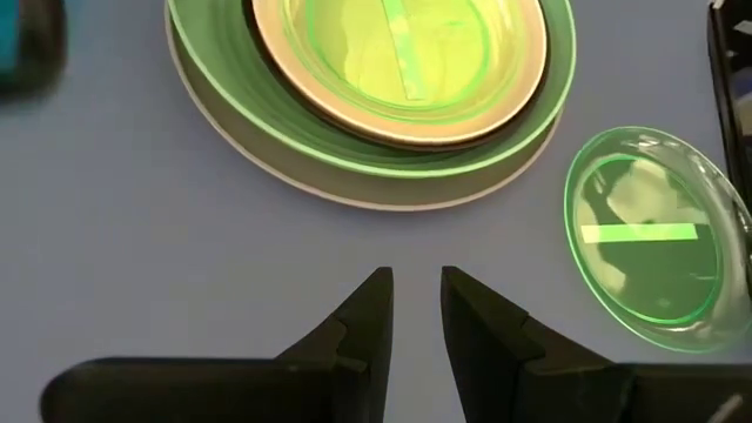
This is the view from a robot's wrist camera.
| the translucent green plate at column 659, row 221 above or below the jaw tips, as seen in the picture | Above |
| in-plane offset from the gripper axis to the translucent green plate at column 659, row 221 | Right 18.6 cm, down 3.9 cm |
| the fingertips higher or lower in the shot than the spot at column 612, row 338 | Higher |
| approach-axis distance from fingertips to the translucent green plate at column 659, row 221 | 15.2 cm |
